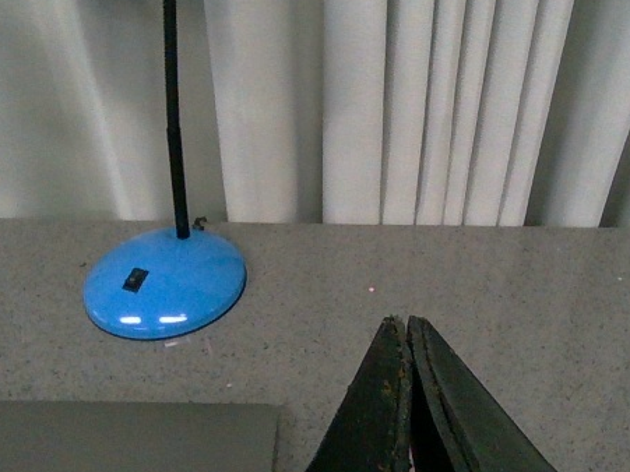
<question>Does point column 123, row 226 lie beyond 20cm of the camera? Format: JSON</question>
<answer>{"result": true}</answer>
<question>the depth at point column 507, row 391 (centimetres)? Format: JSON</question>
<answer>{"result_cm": 40.9}</answer>
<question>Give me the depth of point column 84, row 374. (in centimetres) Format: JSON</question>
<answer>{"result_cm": 43.1}</answer>
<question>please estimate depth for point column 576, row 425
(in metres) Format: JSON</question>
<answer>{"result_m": 0.383}</answer>
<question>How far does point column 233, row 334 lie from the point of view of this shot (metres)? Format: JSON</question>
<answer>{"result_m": 0.462}</answer>
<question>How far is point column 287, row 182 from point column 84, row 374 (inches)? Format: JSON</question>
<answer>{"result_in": 10.3}</answer>
